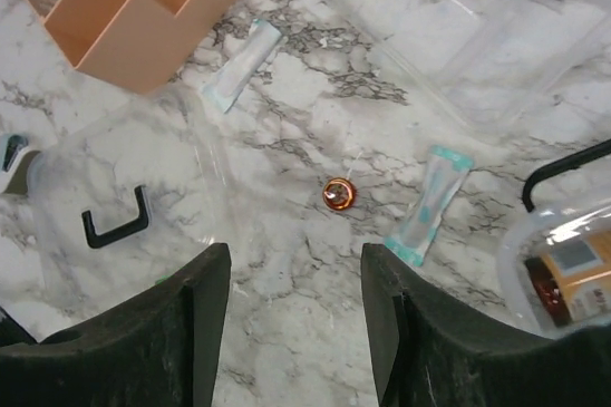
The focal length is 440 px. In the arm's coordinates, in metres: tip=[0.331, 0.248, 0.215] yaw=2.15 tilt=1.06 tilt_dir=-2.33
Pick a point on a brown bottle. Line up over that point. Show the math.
Brown bottle: at (592, 263)
Spot straight below the gripper: (402, 254)
Gap right in the image: about 0.116 m
Gap up in the image: about -0.007 m
Image right, in the arm's axes = (cos(yaw), sin(yaw)) = (cos(2.15), sin(2.15)) = (-0.547, 0.837)
Image up, in the arm's axes = (-sin(yaw), cos(yaw)) = (-0.837, -0.547)
Move = gap right * image right + gap up * image up = 0.116 * (-0.547, 0.837) + (-0.007) * (-0.837, -0.547) = (-0.058, 0.101) m
Target = tip + move = (0.331, 0.248) + (-0.058, 0.101) = (0.273, 0.349) m
Length of the move = sqrt((-0.058)^2 + 0.101^2) = 0.116 m
Lined up already (within 0.02 m)? 0.116 >= 0.02, so no
